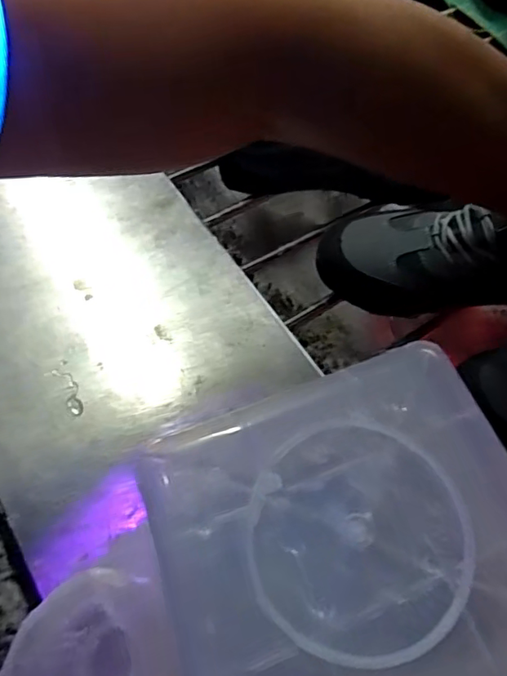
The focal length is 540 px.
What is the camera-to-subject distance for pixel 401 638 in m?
0.201

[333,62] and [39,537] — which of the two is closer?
[333,62]

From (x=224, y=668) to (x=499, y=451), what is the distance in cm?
13.4

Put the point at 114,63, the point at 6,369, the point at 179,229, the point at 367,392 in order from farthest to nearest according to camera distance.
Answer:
the point at 179,229
the point at 6,369
the point at 367,392
the point at 114,63

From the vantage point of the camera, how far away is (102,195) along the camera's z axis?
0.501 metres

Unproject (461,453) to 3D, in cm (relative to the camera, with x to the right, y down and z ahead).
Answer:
(8.7, 4.8, 22.8)

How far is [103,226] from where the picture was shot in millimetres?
488

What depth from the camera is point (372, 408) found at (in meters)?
0.239

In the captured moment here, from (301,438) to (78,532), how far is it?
0.216 meters

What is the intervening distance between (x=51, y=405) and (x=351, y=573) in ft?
0.907

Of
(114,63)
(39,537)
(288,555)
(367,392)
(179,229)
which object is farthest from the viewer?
(179,229)

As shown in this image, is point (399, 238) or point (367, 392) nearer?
point (367, 392)

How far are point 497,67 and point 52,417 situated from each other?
1.186ft

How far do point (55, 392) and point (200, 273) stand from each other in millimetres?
148

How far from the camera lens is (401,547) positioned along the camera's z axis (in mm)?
217

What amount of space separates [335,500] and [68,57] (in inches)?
7.80

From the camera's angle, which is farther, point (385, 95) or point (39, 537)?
point (39, 537)

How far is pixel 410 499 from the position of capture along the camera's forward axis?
0.224 metres

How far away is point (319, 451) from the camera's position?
0.231 metres

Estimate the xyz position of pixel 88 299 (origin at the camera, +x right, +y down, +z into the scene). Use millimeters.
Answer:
(-136, -34, 453)

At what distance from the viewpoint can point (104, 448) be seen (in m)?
0.403

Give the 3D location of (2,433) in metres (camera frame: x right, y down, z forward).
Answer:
(-0.180, 0.068, 0.406)

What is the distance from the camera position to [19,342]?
435 millimetres
